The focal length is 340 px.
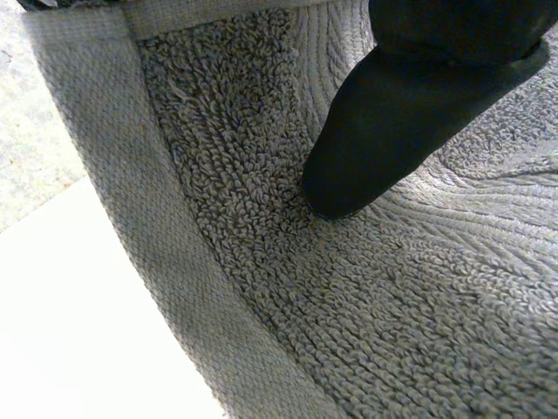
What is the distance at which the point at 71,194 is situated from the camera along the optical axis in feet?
1.478

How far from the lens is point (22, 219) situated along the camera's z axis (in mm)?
456

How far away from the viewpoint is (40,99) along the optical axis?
45.3 cm

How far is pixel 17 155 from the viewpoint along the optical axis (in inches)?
18.08

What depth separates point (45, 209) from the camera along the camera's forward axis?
0.448m

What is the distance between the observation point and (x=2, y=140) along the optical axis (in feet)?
1.464

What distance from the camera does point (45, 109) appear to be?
1.505ft

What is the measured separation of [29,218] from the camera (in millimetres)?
446

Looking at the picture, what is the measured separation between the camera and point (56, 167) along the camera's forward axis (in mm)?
485
